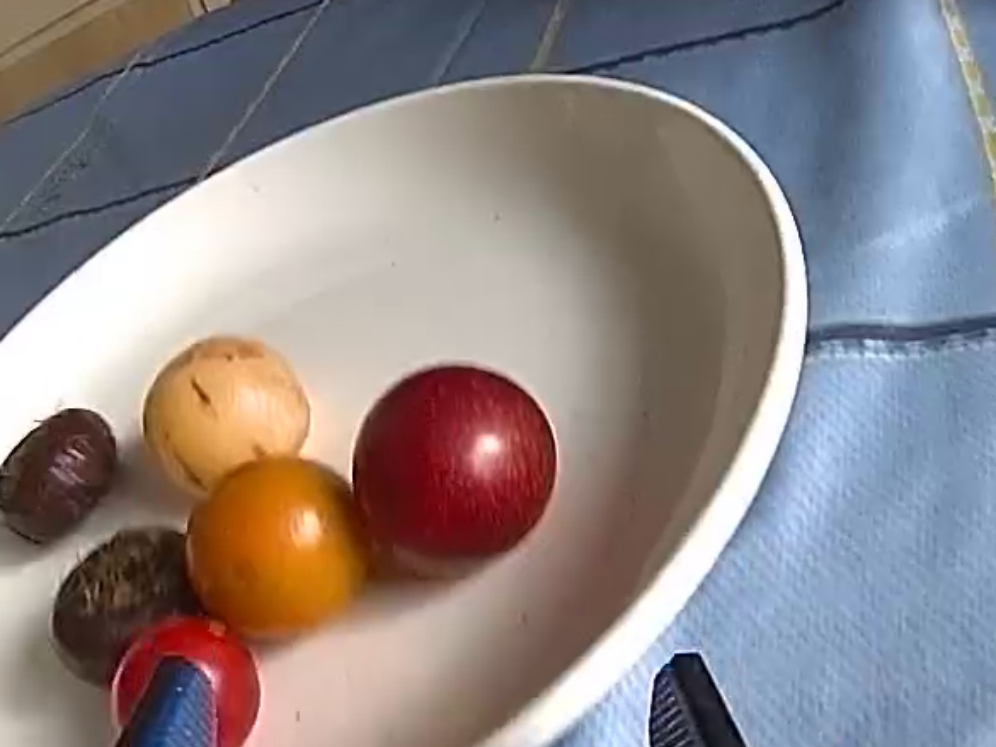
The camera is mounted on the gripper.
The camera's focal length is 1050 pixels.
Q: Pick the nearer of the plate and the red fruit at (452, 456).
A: The red fruit.
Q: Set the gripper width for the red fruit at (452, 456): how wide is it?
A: 38 mm.
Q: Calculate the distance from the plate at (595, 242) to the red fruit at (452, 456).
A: 102 mm.
